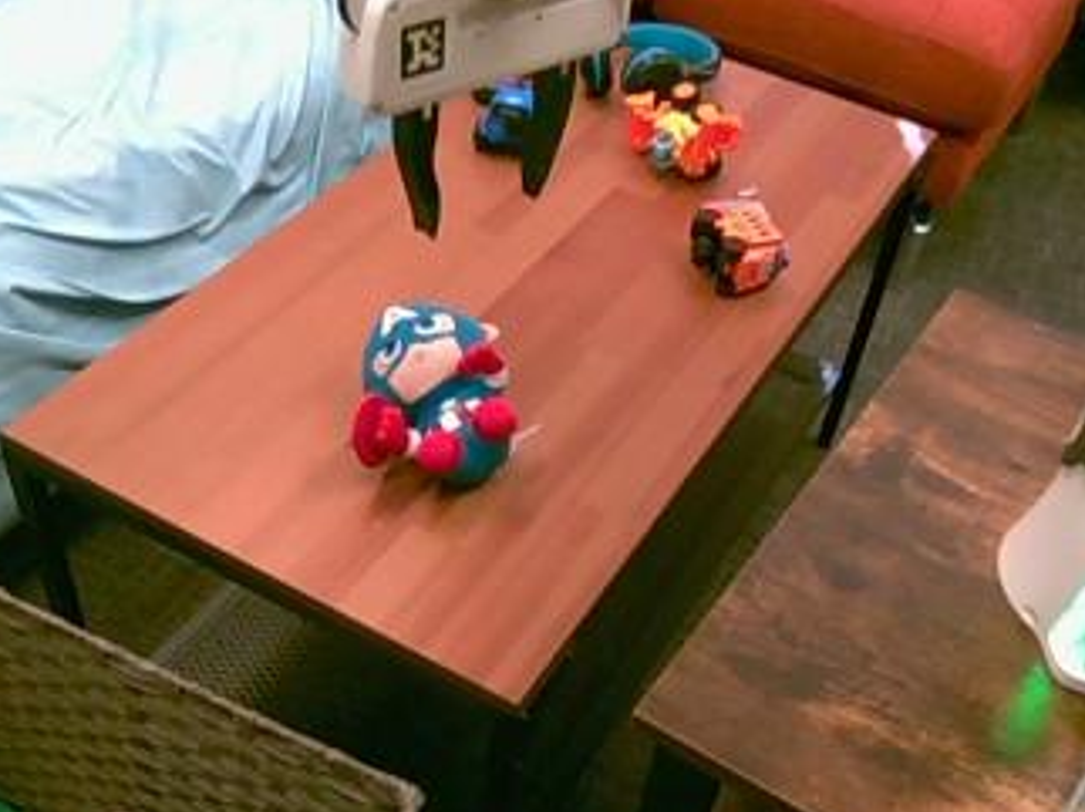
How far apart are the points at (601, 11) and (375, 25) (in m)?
0.168
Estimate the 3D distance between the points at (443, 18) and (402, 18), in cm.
3.1
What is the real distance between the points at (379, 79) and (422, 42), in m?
0.033
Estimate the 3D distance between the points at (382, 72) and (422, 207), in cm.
11.6
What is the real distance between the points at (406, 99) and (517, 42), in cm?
8.2
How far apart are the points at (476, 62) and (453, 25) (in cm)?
2.9
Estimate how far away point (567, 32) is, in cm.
80.8
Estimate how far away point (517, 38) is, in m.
0.785
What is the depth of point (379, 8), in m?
0.712
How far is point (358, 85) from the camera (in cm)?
74.4
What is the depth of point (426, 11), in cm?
73.1
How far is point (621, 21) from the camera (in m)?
0.831
